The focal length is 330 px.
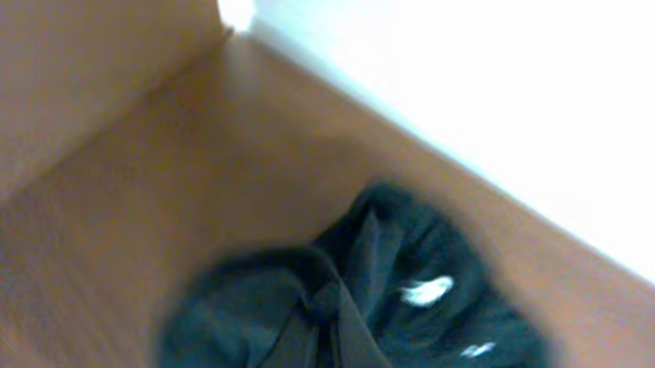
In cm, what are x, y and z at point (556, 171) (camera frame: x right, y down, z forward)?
(24.7, -1.5, 35.7)

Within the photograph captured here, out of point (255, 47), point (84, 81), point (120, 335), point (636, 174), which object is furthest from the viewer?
point (255, 47)

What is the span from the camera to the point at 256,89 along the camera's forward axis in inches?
15.65

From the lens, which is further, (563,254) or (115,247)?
(563,254)

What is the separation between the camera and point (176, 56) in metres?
0.41

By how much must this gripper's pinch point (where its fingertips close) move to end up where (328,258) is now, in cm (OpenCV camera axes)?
(0.1, 3.7, 22.5)

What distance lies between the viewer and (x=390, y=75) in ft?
1.31

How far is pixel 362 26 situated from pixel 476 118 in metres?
0.16

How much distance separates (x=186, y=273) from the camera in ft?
1.00

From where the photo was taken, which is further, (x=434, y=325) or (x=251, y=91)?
(x=251, y=91)

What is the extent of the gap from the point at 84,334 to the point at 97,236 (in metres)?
0.09

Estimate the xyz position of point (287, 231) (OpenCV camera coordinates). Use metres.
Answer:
(-0.041, 0.046, 0.330)

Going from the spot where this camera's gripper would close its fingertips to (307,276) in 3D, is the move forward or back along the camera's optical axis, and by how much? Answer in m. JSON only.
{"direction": "forward", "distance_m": 0.217}

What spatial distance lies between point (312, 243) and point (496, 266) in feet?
0.61

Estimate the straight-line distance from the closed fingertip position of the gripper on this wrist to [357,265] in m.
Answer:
0.23

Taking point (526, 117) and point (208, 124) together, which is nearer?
point (526, 117)

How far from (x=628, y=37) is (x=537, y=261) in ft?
0.69

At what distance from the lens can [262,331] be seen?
0.950 feet

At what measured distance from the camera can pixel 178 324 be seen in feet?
0.95

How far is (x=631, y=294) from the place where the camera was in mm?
332

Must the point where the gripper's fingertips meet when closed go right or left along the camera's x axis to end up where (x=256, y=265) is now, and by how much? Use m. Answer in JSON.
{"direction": "left", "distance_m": 0.067}

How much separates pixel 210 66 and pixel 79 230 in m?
0.23

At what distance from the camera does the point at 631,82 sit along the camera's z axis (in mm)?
253

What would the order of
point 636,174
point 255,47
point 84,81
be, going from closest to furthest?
point 636,174
point 84,81
point 255,47

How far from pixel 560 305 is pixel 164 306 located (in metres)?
0.38

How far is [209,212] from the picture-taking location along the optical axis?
1.088 feet

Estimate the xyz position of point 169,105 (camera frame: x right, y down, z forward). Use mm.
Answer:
(-182, -91, 379)
